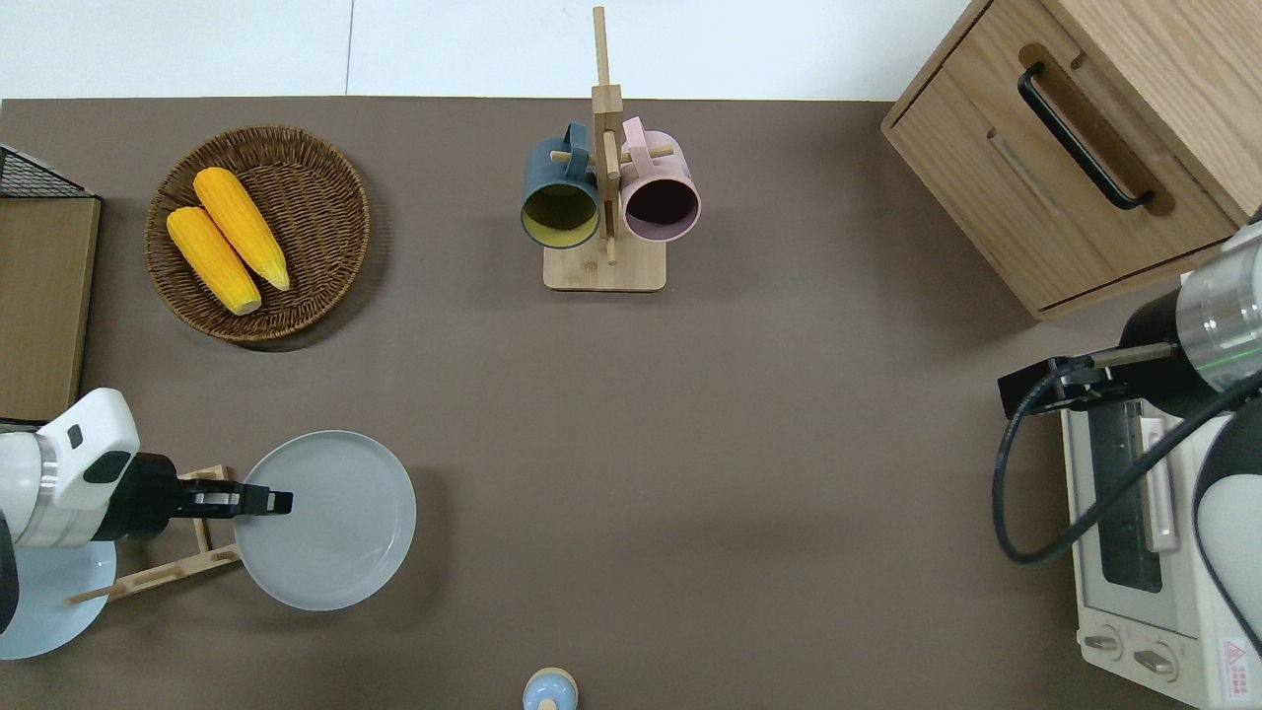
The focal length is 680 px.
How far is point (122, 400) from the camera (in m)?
0.536
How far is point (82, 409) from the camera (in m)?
0.527
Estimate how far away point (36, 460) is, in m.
0.500
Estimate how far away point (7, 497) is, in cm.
47.6
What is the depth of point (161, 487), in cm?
57.0
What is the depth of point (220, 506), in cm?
61.8
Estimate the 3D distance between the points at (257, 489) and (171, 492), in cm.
7.2
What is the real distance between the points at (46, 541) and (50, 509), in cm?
3.1
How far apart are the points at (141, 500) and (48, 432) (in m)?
0.083
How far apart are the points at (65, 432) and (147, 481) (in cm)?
7.0
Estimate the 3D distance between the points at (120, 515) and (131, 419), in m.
0.083
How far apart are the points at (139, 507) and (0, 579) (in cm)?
12.2
